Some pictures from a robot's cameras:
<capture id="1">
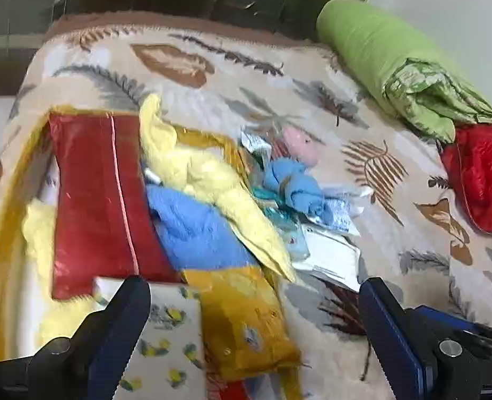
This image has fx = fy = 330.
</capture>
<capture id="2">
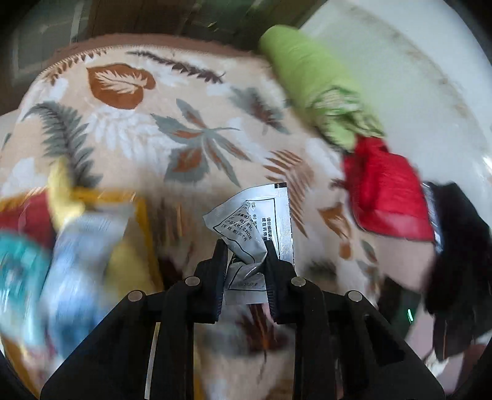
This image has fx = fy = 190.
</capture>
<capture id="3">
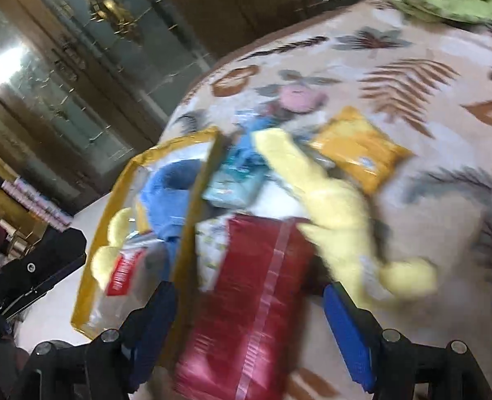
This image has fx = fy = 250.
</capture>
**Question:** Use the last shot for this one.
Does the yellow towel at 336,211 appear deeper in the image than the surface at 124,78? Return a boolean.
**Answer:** false

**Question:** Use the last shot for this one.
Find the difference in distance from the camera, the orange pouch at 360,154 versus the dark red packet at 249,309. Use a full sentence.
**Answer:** The additional distance from the camera to the orange pouch at 360,154, beyond the dark red packet at 249,309, is 3.1 cm.

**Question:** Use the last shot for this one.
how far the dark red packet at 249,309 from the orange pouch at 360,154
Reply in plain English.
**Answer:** Straight-line distance, the dark red packet at 249,309 to the orange pouch at 360,154: 15.2 cm.

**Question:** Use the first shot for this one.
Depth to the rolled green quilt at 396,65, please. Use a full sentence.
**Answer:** The rolled green quilt at 396,65 appears at a camera distance of 51.0 cm.

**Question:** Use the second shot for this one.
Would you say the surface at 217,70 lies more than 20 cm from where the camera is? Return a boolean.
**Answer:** true

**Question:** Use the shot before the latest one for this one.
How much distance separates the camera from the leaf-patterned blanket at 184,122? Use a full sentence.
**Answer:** The depth at the leaf-patterned blanket at 184,122 is 25.4 cm.

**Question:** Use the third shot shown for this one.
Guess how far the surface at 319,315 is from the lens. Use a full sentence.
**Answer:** Along the camera's viewing axis, the surface at 319,315 is 16.7 cm out.

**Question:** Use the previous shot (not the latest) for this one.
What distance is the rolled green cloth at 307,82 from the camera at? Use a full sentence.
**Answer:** The camera is separated from the rolled green cloth at 307,82 by 34.5 cm.

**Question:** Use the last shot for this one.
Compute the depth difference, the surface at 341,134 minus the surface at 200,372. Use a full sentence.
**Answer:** The surface at 341,134 is farther from the camera than the surface at 200,372 by 6.3 cm.

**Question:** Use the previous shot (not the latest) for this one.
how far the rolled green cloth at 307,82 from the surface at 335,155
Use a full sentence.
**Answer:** The actual distance between the rolled green cloth at 307,82 and the surface at 335,155 is close to 19.3 cm.

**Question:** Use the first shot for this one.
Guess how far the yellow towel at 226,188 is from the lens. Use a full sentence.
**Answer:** The distance from the camera to the yellow towel at 226,188 is 24.3 cm.

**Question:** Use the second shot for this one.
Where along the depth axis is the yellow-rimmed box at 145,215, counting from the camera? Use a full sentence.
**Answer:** From where the picture was taken, the yellow-rimmed box at 145,215 is about 14.8 cm away.

